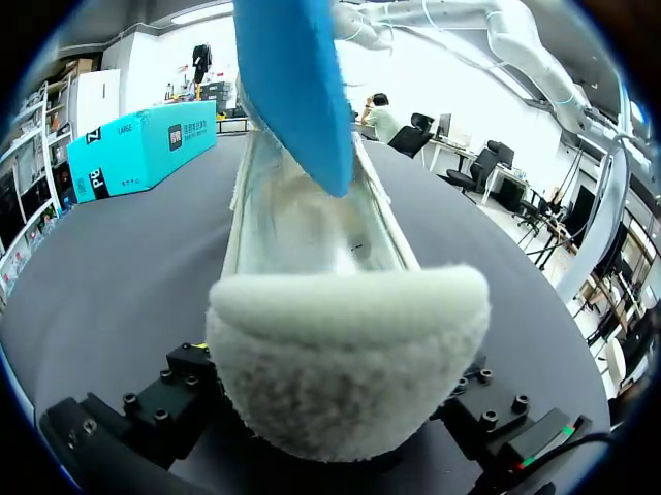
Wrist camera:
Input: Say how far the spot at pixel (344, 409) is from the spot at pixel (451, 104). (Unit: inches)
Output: ~157 inches
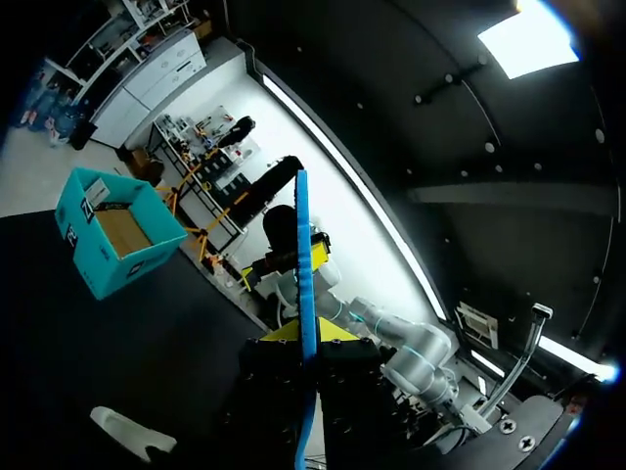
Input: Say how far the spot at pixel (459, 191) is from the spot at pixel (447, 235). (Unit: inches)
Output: ~63 inches
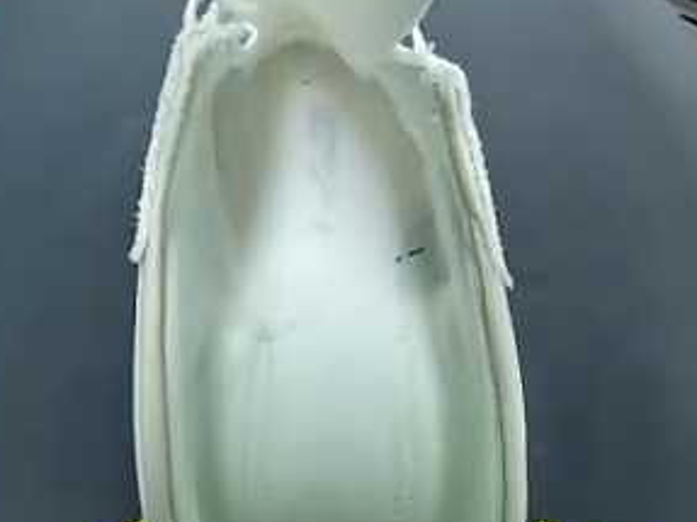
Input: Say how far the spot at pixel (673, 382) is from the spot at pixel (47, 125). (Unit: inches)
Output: ~13 inches
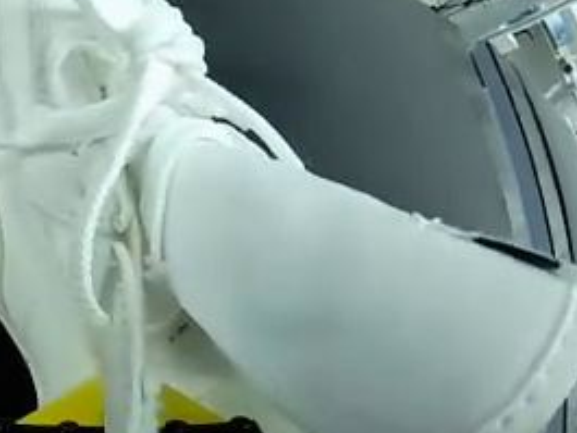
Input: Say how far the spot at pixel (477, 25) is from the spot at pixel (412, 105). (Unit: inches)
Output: ~63 inches
